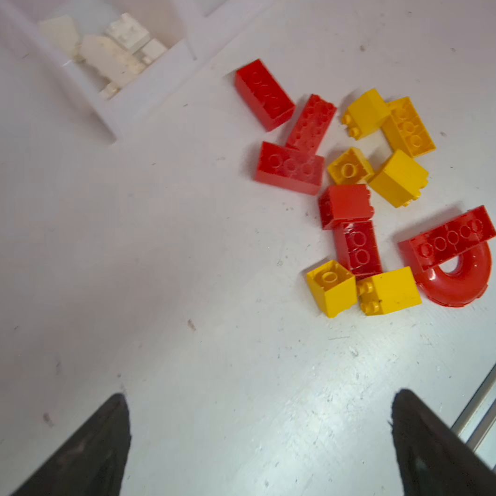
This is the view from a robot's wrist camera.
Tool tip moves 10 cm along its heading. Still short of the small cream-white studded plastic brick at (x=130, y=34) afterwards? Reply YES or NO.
YES

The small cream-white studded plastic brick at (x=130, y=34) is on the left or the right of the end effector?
left

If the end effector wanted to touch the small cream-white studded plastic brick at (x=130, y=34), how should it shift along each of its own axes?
12.5 cm left, 11.4 cm up, 31.6 cm forward

